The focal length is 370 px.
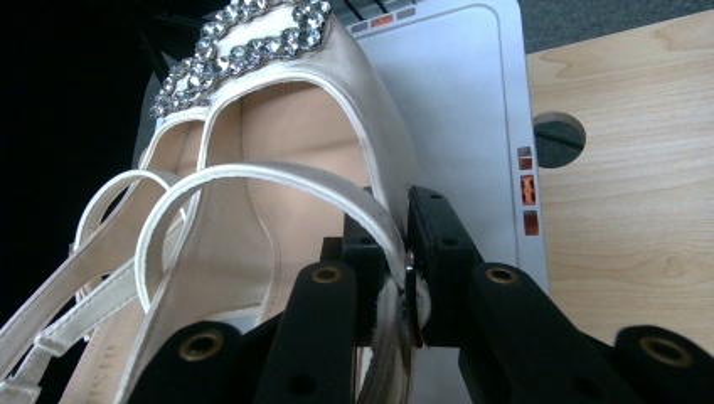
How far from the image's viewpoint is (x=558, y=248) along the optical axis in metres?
0.284

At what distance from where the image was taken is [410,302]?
0.273 feet

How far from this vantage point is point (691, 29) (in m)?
0.277

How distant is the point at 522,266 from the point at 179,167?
180 millimetres

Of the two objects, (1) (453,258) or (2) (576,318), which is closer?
(1) (453,258)

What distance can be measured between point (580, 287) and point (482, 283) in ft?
0.828

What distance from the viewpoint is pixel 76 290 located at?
0.162 meters

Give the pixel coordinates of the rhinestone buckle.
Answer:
[253, 32]

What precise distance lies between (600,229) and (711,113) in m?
0.110

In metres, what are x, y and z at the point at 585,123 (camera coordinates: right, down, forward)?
(0.186, -0.064, 0.294)

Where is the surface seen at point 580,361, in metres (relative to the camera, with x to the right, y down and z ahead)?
(0.032, 0.023, 0.052)

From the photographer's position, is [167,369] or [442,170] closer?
[167,369]

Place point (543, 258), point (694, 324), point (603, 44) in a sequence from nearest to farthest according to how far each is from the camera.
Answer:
point (543, 258), point (694, 324), point (603, 44)

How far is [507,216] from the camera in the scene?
0.482 ft

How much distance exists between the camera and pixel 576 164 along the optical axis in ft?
0.954

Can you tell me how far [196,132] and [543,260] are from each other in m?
0.183

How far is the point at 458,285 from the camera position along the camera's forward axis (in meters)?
0.076

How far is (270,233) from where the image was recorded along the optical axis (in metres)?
0.179
